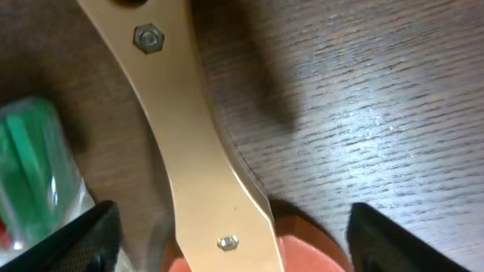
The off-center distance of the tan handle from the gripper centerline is 0.3 cm left.
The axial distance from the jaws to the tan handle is 0.8 cm.
